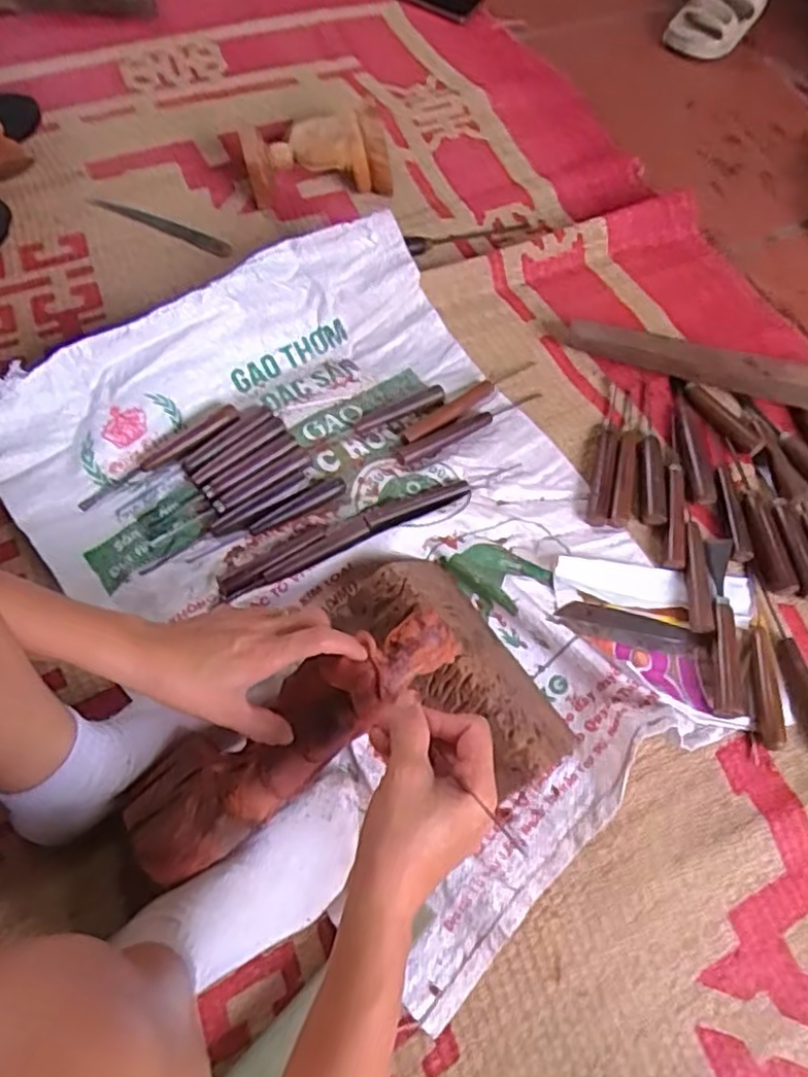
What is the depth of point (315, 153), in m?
0.818
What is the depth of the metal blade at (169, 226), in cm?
84.7
